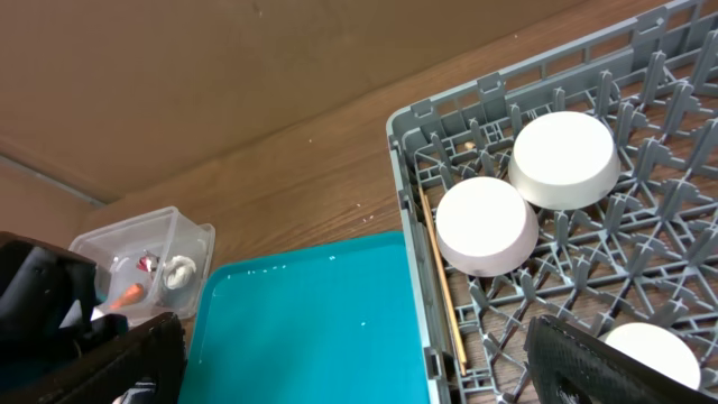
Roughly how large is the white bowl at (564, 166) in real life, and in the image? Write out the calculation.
Physical span ~ 11.0 cm
Opposite edges: (564, 112), (564, 209)
Span in the image = 209 - 112 = 97 px
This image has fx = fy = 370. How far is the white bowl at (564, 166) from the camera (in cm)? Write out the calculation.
Depth = focal length * physical span / span in the image = 370 * 11.0 / 97 = 42.0 cm
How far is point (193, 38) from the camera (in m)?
0.614
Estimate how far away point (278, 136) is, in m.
0.798
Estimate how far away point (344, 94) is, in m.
0.731
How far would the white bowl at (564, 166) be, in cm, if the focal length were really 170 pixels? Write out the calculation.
Depth = focal length * physical span / span in the image = 170 * 11.0 / 97 = 19.3 cm
